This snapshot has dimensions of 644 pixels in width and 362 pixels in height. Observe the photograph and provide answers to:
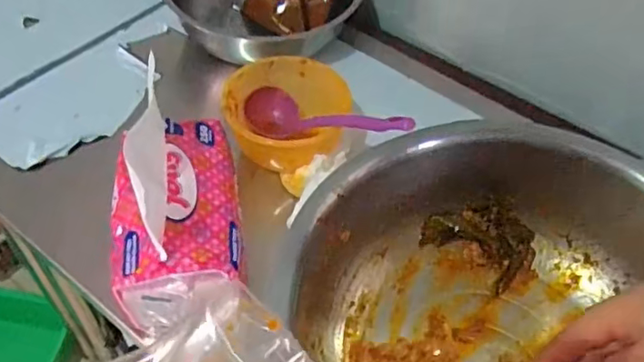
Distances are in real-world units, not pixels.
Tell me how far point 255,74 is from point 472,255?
0.313 meters

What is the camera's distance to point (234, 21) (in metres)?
0.808

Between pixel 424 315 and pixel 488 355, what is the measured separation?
6.7cm

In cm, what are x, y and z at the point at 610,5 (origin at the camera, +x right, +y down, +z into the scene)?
(36.0, -22.0, 71.6)

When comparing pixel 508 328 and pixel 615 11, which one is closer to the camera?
pixel 508 328

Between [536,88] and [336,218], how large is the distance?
43.3 centimetres

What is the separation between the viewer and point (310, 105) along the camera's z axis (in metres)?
0.674

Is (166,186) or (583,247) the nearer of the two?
(166,186)

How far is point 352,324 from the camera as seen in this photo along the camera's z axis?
53.4cm

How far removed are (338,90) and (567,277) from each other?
1.024ft

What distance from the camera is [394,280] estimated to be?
571 millimetres

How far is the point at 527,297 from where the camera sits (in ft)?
1.882

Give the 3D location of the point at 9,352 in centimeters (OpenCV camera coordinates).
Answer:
(-72.9, 40.0, 133.9)

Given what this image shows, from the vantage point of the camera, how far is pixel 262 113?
2.263 ft

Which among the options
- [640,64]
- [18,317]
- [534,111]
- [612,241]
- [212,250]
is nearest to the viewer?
[212,250]

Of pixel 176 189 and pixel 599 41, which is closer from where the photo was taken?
pixel 176 189

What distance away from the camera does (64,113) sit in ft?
2.202

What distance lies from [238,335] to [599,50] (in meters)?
0.623

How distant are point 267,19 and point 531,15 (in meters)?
0.354

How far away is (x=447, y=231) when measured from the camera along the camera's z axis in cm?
58.7

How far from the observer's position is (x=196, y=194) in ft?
1.684

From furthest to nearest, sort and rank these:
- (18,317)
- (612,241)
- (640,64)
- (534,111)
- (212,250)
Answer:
(18,317) > (534,111) > (640,64) > (612,241) > (212,250)

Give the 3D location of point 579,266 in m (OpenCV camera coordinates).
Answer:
(0.258, 0.086, 0.574)
